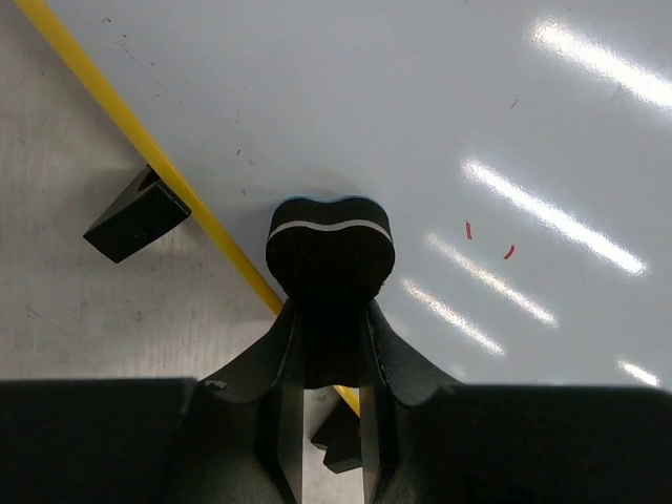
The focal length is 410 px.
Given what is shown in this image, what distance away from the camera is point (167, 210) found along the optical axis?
4.89 inches

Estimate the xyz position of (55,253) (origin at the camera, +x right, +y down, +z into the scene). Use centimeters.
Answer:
(-9.1, -0.2, 13.0)

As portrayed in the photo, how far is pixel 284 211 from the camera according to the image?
0.129m

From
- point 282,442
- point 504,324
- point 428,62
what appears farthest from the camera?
point 504,324

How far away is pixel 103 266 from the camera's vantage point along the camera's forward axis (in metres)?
0.140

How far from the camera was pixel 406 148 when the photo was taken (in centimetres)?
12.9

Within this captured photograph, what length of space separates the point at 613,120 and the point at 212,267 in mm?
149

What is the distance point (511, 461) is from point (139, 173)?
0.144 metres

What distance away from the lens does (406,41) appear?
0.116 metres

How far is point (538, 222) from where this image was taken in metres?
0.141

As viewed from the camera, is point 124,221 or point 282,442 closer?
point 282,442

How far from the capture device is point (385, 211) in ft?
0.454

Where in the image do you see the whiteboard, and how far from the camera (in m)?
[420,105], 0.124 m

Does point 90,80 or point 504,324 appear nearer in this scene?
point 90,80

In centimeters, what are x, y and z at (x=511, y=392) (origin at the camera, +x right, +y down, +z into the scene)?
(1.4, 1.1, 3.4)

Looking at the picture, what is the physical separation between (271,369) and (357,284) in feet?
0.160

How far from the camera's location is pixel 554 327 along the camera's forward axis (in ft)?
0.525

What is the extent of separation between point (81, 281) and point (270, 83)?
9.0 centimetres
